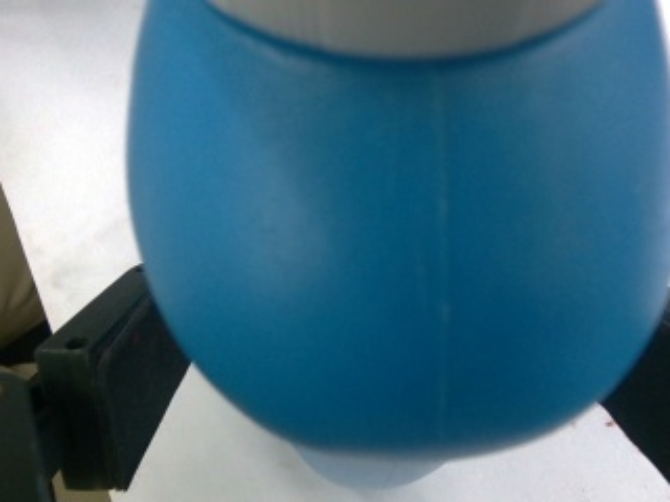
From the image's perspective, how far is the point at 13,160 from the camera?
0.25 metres

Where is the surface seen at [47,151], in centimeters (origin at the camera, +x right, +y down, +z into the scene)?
(-16.1, -5.6, 25.2)

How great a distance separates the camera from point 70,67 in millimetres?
282

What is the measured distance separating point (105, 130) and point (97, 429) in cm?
23.5

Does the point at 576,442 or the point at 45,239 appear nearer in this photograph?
the point at 576,442

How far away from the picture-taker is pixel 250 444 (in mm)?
180

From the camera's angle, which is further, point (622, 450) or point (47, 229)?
point (47, 229)

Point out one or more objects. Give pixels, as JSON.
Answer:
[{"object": "blue bottle", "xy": [403, 231]}]

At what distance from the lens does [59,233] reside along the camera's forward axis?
0.23 metres

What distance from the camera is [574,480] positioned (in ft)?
0.56

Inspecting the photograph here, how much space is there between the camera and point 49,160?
0.817 feet

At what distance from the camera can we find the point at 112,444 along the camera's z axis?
65 mm

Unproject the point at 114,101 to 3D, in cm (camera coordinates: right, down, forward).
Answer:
(-13.1, -8.9, 26.7)

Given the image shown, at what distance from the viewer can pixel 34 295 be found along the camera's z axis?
403mm

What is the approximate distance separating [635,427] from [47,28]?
1.233ft

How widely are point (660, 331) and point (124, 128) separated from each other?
26.4 cm

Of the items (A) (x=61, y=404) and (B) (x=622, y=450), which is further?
(B) (x=622, y=450)

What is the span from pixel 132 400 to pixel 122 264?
0.540ft
